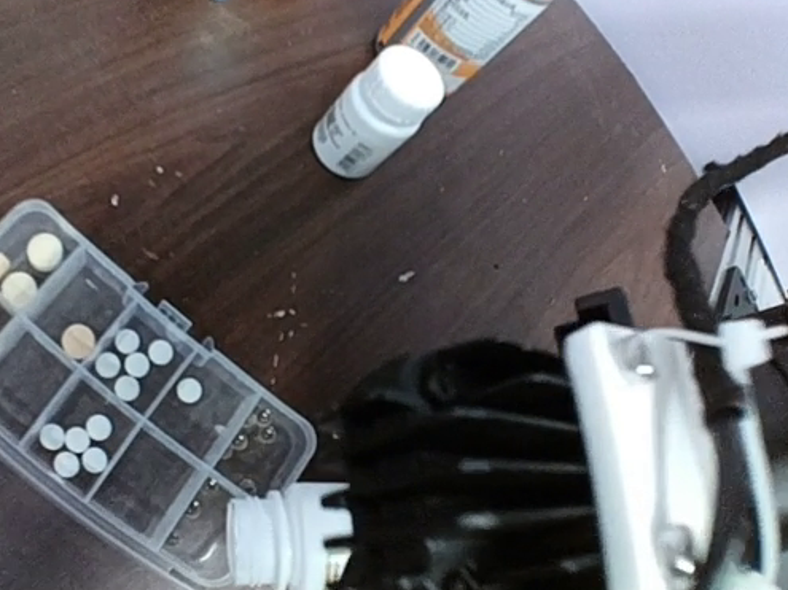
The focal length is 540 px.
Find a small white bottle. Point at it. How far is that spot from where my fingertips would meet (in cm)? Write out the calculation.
Where the fingertips would meet: pixel (383, 575), depth ≈ 9.3 cm
Small white bottle: pixel (389, 99), depth ≈ 18.8 cm
Forward = object depth - fingertip depth = 18.8 - 9.3 = 9.5 cm
Right of the fingertips ≈ 0.3 cm
Down from the fingertips ≈ -12.6 cm
Straight-line distance = √(forward² + right² + down²) = √(9.5² + 0.3² + (-12.6)²) = 15.8 cm
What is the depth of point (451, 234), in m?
0.255
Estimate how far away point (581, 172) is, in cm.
33.3
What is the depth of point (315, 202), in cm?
22.2
